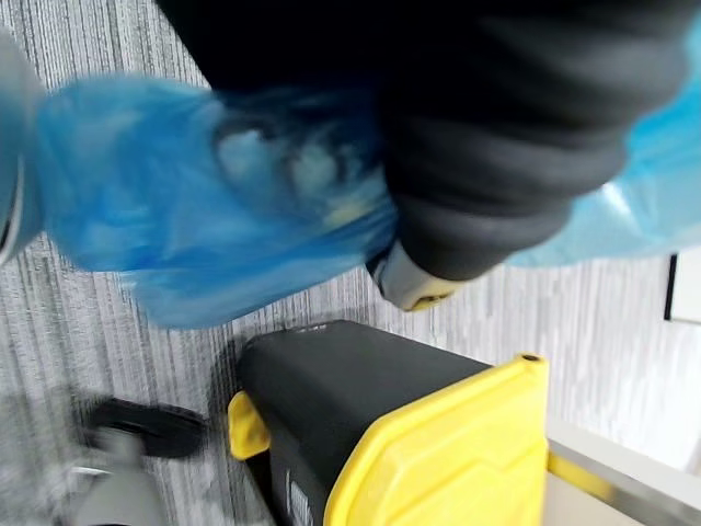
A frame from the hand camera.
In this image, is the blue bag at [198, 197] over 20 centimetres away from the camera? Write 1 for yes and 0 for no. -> 0
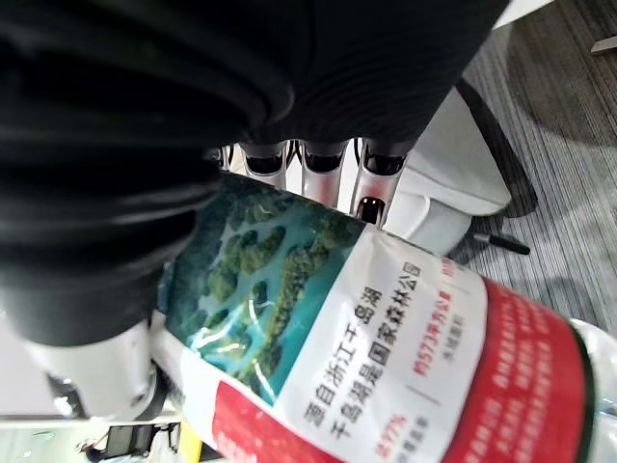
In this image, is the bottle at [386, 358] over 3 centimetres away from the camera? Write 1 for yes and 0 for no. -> 1
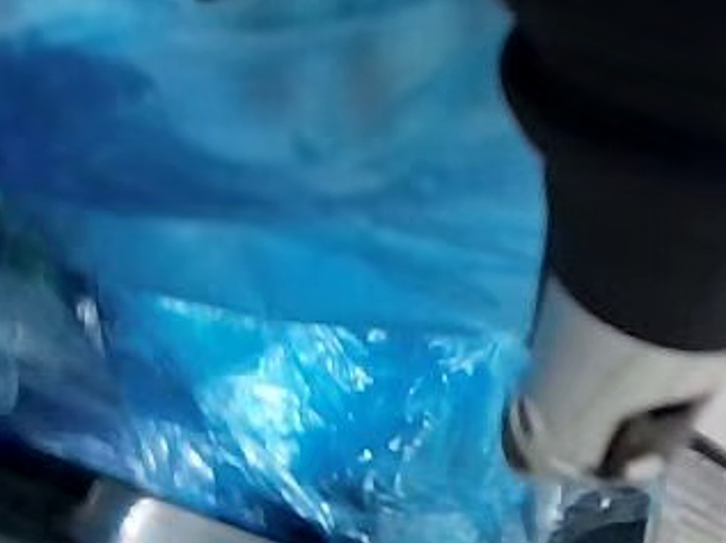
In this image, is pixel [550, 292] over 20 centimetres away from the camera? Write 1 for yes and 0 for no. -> 0
